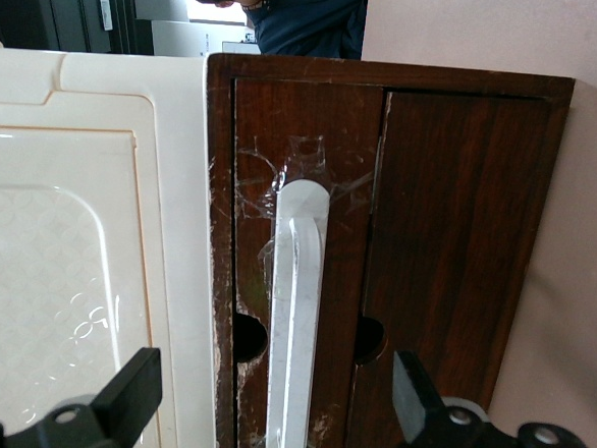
how much further forward from the jaw tips to the white loop handle at (295, 305)
(in metres) A rough figure will do.
=> 0.05
